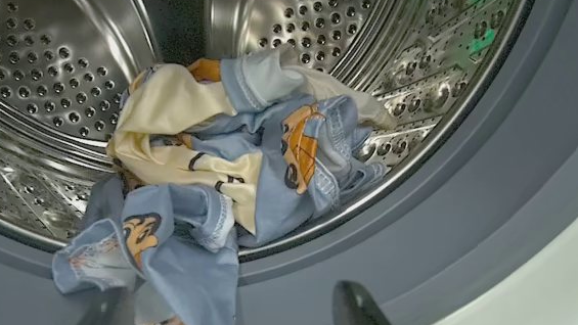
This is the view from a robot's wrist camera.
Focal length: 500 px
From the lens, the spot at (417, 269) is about 222 mm away.
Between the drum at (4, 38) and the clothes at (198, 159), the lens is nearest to the clothes.
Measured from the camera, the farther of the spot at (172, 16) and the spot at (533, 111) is the spot at (172, 16).
